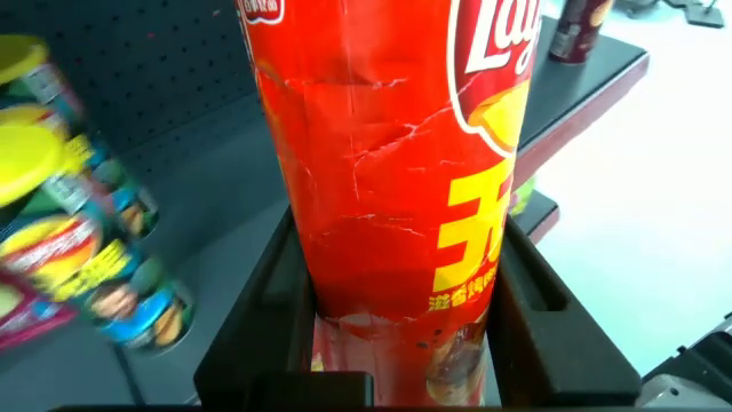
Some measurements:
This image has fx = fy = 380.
What's the range from the camera to the surface at [328, 323]?
Answer: approx. 9.7 centimetres
Quick one: the surface at [548, 72] or the surface at [367, 325], which is farther out from the camera?
Answer: the surface at [548, 72]
At which pixel can you see the tall red chip can, and how far away, in centimeters?
Answer: [389, 172], 6.7 centimetres
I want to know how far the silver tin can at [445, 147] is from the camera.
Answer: No silver tin can in view, so I can't say.
